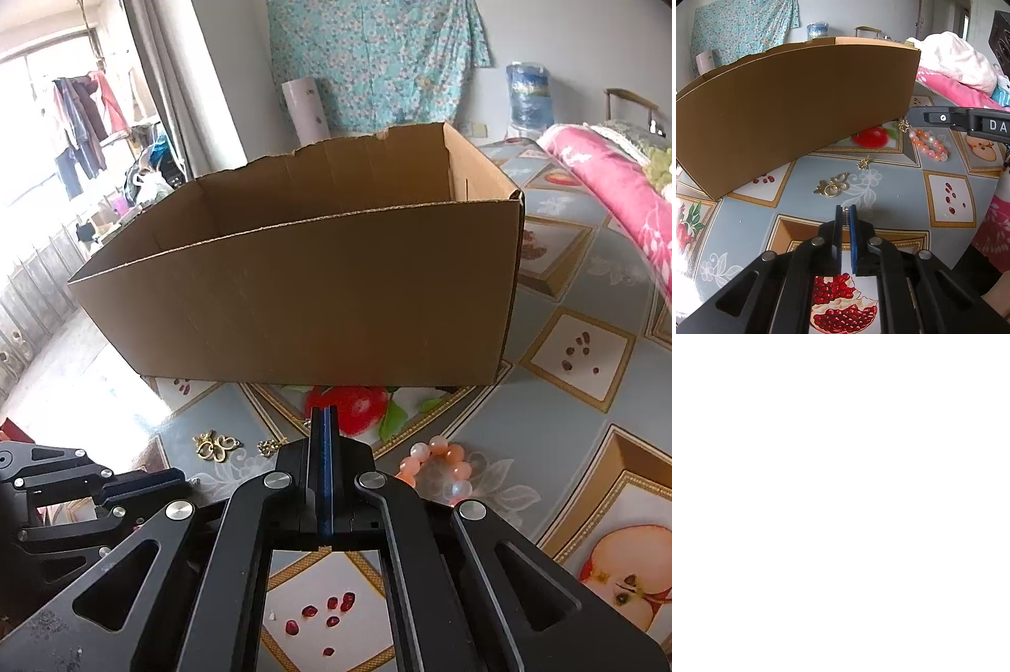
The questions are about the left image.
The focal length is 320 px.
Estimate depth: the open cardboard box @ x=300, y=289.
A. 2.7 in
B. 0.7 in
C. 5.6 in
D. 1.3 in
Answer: C.
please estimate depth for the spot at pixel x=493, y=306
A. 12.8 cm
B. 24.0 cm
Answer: A.
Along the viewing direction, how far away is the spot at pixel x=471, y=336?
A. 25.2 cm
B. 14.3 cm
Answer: B.
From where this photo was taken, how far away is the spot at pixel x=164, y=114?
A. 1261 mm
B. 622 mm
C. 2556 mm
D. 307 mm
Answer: A.
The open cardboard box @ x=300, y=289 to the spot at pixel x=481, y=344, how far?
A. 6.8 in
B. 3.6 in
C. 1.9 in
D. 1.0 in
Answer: B.
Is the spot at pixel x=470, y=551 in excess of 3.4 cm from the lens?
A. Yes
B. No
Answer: A.
